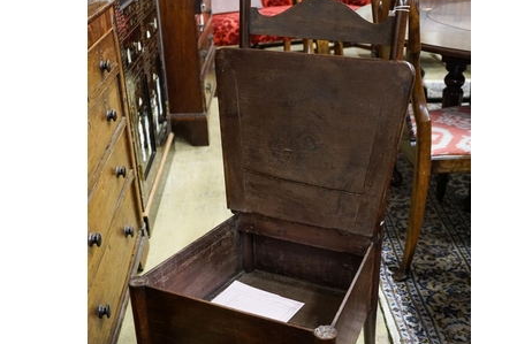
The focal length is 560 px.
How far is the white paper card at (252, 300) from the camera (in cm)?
164.9
